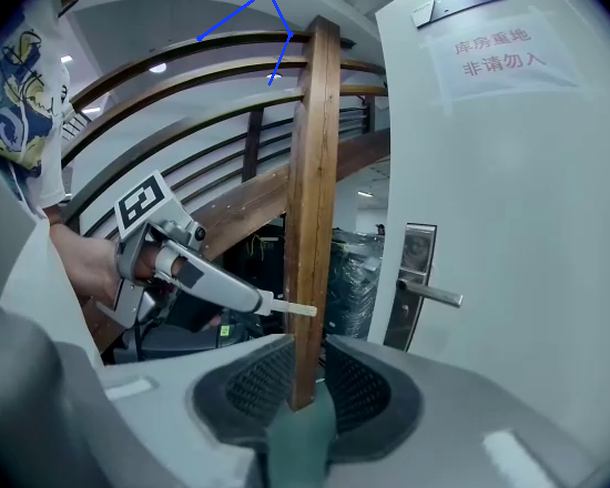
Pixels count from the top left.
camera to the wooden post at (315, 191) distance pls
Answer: Approx. 622 mm.
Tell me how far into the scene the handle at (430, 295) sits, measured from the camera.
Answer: Approx. 240 mm.
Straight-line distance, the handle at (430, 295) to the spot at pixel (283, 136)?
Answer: Approx. 2186 mm.
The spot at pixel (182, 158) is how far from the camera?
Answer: Approx. 1356 mm.
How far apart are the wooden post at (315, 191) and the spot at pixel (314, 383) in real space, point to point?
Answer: Approx. 1013 mm.
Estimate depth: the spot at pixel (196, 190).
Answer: Approx. 1531 mm.
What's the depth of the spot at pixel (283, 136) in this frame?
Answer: Approx. 1856 mm.
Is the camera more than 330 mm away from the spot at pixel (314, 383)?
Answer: Yes.
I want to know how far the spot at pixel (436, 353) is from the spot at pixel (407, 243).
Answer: Approx. 253 mm.
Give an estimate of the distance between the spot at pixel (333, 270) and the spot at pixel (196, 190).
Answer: Approx. 1550 mm.
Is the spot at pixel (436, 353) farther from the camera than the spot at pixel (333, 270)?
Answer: No.
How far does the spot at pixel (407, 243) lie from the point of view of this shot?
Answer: Approx. 338 mm.
